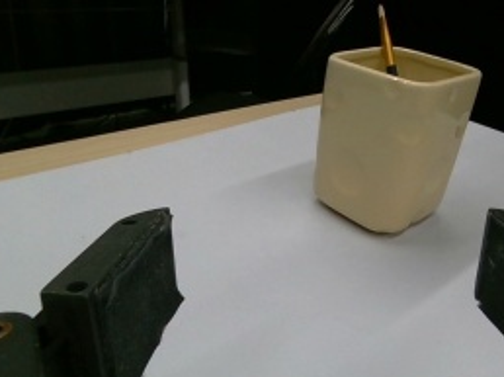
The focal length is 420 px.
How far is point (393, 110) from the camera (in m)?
0.249
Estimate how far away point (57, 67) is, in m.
1.496
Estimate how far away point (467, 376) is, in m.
0.209
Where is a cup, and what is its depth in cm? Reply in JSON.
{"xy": [395, 118], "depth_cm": 25.1}
